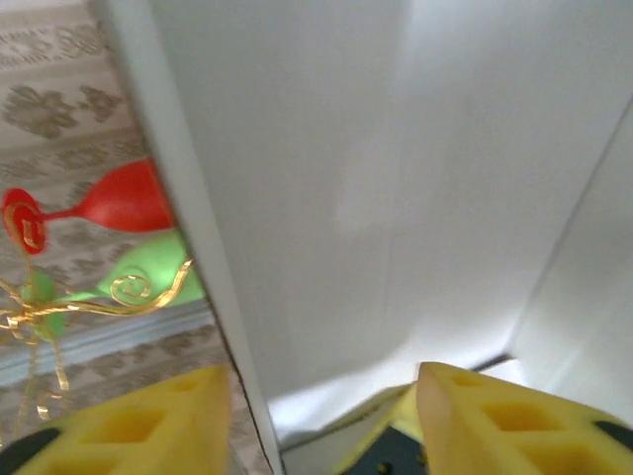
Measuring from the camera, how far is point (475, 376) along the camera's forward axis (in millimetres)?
81

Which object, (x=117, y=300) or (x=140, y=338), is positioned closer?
(x=117, y=300)

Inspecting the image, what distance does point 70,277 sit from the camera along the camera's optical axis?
0.65 meters

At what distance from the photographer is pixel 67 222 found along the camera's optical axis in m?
0.56

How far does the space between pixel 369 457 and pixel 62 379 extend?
2.715ft

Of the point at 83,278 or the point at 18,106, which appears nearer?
the point at 18,106

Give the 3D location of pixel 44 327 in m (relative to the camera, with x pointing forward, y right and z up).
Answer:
(0.365, -0.264, -0.086)

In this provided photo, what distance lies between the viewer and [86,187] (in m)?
0.52

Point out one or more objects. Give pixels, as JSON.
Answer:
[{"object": "upright white wall", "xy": [199, 248]}]

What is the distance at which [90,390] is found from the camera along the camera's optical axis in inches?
29.41

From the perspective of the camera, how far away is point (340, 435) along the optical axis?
0.552 feet

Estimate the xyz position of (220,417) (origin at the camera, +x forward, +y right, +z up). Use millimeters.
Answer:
(86, -22, -41)

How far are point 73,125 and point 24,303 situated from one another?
0.716 ft

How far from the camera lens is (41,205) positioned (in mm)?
521

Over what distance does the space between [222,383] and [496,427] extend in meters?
0.06

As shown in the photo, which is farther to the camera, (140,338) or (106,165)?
(140,338)

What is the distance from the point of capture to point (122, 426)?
0.234ft

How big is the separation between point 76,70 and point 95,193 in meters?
0.13
